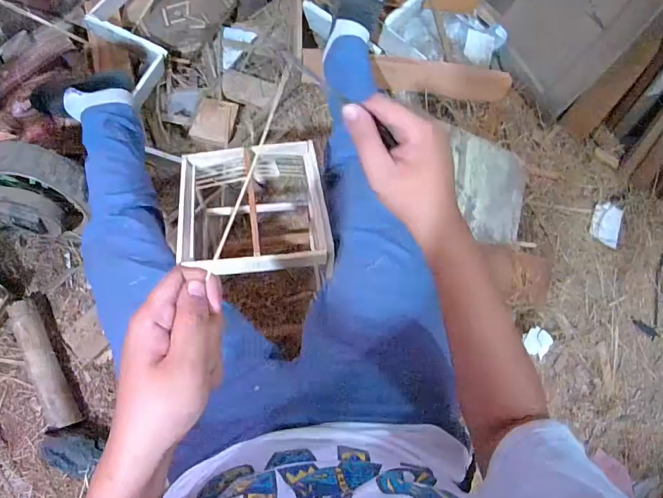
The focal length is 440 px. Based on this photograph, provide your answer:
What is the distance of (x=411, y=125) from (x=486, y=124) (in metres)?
0.908

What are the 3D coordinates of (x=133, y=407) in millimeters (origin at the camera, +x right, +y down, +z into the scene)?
(-121, 105, 244)

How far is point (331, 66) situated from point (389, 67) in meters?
0.201

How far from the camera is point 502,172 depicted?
2.803 feet

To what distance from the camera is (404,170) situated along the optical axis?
352 mm

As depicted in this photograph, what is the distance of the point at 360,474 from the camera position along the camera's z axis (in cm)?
32.7

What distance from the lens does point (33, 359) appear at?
0.749 metres

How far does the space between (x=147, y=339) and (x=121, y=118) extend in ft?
2.461

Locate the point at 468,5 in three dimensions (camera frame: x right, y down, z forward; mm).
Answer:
(510, -789, 1248)

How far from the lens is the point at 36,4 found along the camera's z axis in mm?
972

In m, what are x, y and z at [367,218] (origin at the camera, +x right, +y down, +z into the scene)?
(0.051, -0.041, 0.611)

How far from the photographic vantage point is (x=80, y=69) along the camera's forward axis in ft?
3.217

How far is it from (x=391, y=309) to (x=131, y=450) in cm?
37.8

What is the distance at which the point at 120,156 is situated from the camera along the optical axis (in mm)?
753

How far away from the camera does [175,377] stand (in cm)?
25.1

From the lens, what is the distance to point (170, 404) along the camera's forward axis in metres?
0.249

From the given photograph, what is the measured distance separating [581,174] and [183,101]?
116.6 centimetres
